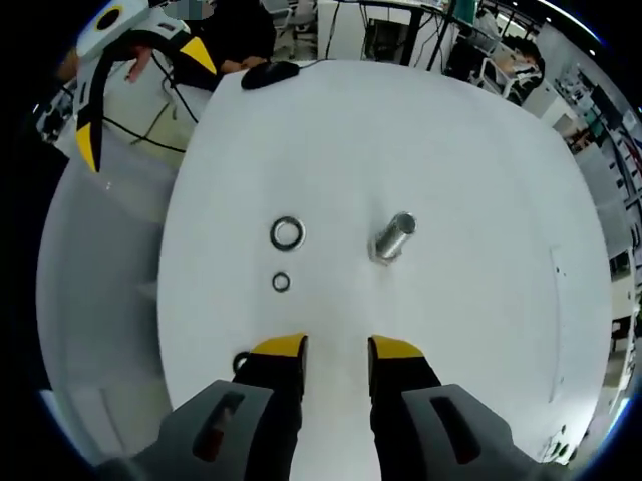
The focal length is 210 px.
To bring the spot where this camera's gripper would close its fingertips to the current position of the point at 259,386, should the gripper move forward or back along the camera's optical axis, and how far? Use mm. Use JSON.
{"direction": "back", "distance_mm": 64}

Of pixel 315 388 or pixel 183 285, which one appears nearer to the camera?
pixel 315 388

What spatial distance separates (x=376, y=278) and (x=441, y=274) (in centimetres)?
7.1

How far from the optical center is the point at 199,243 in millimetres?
199

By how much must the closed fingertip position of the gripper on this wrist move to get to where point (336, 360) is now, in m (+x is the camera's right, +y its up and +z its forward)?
(0.003, -0.041, 0.044)

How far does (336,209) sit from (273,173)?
8.4 cm

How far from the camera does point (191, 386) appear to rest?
0.15 meters

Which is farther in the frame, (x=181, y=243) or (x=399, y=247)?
(x=181, y=243)

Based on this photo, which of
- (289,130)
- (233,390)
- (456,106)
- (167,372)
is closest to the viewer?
(233,390)

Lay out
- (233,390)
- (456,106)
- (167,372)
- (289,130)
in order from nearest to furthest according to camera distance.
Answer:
(233,390), (167,372), (289,130), (456,106)

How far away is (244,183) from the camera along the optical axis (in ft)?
0.72

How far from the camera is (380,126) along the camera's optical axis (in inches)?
9.98

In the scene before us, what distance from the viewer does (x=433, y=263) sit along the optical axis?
198 millimetres

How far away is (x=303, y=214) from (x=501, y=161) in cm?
33.9

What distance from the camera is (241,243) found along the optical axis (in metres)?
0.20

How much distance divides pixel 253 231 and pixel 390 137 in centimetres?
20.8

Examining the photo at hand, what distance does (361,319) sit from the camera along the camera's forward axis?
0.596ft

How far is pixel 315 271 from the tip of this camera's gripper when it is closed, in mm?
80

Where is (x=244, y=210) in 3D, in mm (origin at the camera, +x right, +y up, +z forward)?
(-89, 36, 211)

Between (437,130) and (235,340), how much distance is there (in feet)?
1.24

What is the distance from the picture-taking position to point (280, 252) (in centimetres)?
19.9

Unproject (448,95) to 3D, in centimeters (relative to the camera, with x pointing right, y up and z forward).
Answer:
(24.4, 30.4, 30.0)

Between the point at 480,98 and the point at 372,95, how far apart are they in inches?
12.48

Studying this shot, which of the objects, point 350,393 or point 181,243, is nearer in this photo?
point 350,393

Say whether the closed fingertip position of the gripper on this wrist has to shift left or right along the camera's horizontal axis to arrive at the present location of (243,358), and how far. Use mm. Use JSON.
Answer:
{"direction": "left", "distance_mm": 84}

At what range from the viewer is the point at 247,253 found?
19.7 centimetres

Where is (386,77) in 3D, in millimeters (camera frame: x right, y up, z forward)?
(111, 321, 303)
